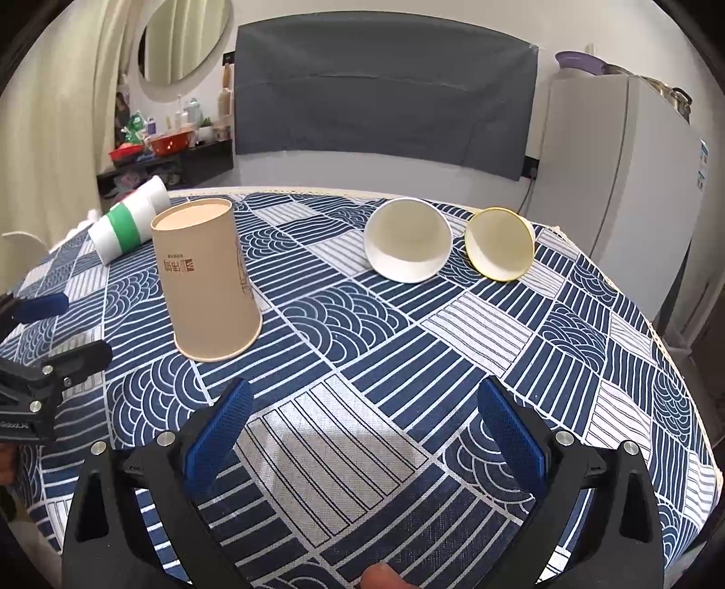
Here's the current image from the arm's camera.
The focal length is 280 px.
Query: Which one's nearer, the white cup at (408, 238) or the brown paper cup at (215, 313)?
Result: the brown paper cup
Query: How wide is the white cup at (408, 238) from the gripper's point of view? Report lengths in centimetres.
Result: 7.5 cm
